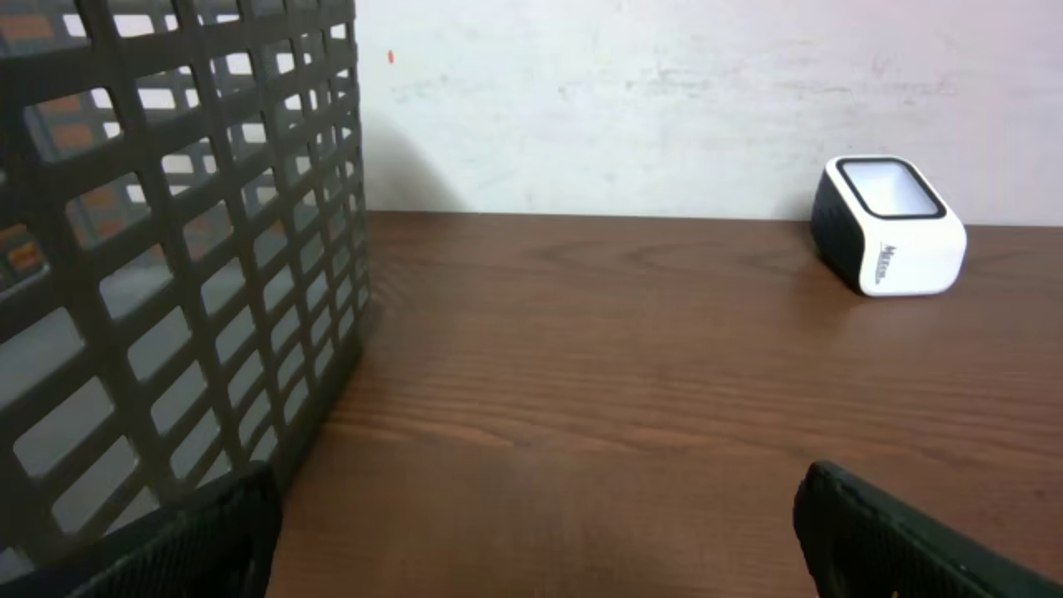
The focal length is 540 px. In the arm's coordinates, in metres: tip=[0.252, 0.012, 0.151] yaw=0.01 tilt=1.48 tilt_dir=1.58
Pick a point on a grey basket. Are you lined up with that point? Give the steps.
Grey basket: pixel (186, 271)
Where the gripper would land if lowered vertically: below the image
Offset right in the image ≈ -0.115 m
Offset up in the image ≈ 0.093 m
Image right, in the arm's axes = (cos(yaw), sin(yaw)) = (cos(0.01), sin(0.01)) = (1.000, 0.010)
Image up, in the arm's axes = (-sin(yaw), cos(yaw)) = (-0.010, 1.000)
Move = offset right · image right + offset up · image up = -0.115 · (1.000, 0.010) + 0.093 · (-0.010, 1.000) = (-0.116, 0.092) m
Goal = tip + move = (0.252, 0.012) + (-0.116, 0.092) = (0.136, 0.104) m
Distance to move = √((-0.116)² + 0.092²) = 0.148 m
Lined up (within 0.02 m)? 0.148 ≥ 0.02, so no
